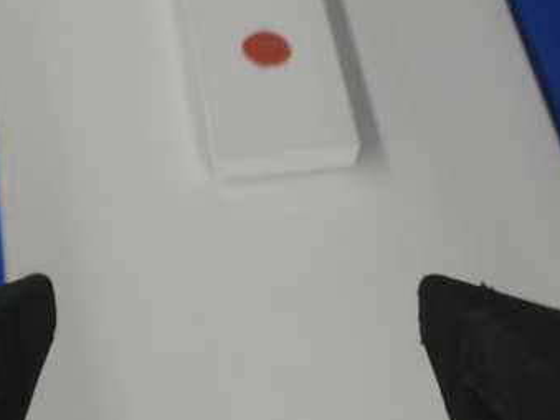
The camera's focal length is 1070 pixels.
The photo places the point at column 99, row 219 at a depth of 40.9 cm.
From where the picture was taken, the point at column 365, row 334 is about 37.9 cm away.
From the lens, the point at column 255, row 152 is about 41.2 cm away.
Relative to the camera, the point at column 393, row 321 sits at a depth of 38.1 cm.
